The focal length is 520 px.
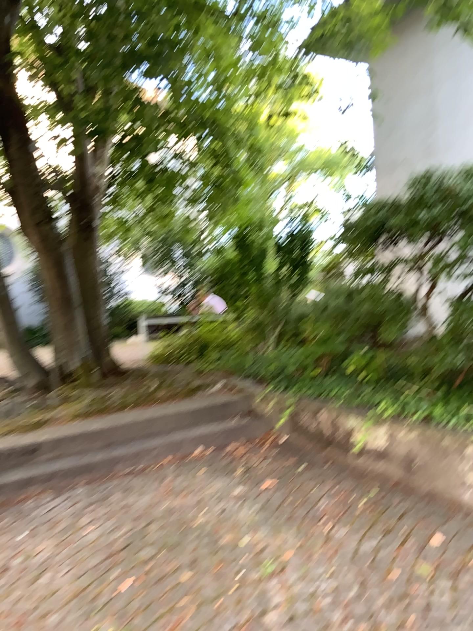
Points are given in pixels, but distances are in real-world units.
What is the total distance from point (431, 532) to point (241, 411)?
2.35 m

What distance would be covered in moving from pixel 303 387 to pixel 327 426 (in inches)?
14.7

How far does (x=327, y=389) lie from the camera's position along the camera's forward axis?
413cm

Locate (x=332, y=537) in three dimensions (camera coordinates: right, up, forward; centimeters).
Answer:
(46, -109, 249)

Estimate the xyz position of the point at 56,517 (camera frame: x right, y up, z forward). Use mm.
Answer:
(-1033, -1207, 3023)

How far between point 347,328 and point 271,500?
2085 mm

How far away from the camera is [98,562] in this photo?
8.18ft

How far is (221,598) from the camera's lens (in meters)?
2.10

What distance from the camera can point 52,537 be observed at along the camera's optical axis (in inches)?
110

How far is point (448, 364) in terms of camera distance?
3.28 meters

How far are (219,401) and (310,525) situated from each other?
210 cm

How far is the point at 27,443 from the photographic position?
12.7 ft

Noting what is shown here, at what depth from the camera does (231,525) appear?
272 centimetres

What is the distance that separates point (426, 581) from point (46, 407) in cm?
356

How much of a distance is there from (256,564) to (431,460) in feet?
4.55

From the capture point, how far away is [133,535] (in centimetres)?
273

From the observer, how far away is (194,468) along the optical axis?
3.59 m

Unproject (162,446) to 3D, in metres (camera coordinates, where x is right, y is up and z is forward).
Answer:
(-0.56, -1.05, 4.01)
